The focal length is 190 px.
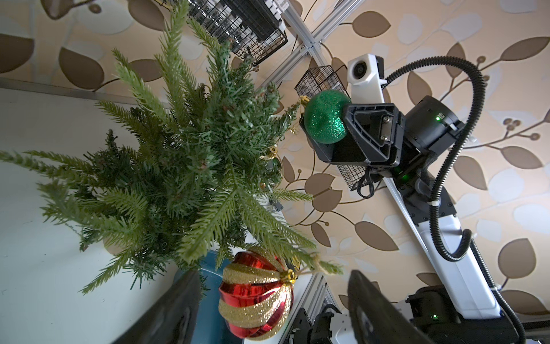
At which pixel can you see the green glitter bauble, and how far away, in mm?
(324,118), 226 mm

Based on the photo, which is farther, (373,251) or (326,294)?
(326,294)

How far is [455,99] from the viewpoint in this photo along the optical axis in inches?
21.58

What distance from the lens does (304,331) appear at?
1.801 feet

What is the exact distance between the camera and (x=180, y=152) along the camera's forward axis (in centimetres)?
16.0

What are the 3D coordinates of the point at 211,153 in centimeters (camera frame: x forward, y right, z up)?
(14.2, -4.7, 1.2)

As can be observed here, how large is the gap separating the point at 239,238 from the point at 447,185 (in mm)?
673

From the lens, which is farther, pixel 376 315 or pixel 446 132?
pixel 446 132

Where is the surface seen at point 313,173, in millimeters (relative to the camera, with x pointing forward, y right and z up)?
(790, 161, -7)

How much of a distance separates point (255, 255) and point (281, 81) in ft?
2.407

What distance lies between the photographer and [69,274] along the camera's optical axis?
29.5 centimetres

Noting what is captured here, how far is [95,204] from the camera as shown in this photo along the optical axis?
0.176 meters

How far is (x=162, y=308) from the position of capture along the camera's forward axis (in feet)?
0.226

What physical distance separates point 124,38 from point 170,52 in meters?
0.357

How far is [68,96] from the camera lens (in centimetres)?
40.2

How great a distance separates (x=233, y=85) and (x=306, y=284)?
71.9 cm

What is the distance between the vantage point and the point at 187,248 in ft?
0.325

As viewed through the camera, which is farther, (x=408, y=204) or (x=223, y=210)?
(x=408, y=204)
